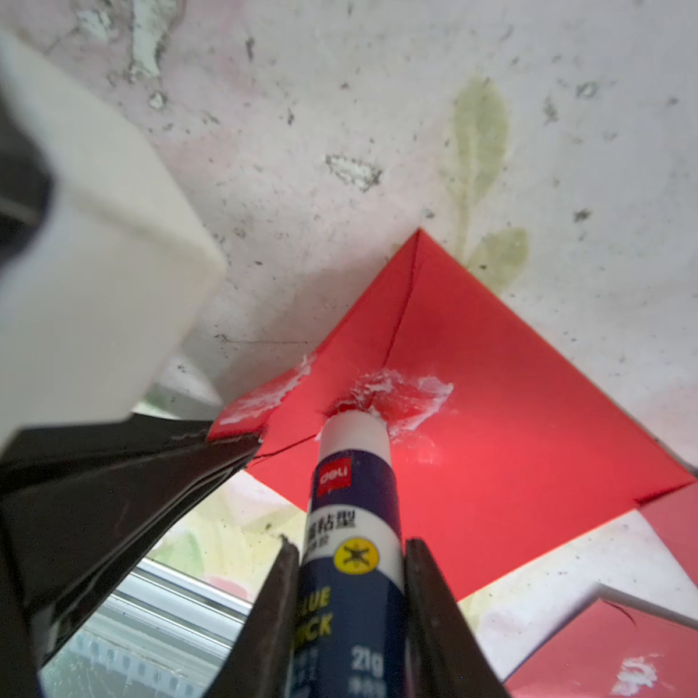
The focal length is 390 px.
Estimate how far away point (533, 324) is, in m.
0.110
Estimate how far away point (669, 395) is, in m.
0.111
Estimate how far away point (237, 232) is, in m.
0.116
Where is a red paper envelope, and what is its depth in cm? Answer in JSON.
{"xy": [524, 461], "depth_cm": 13.0}
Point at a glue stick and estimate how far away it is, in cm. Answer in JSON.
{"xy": [349, 626], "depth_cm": 7.0}
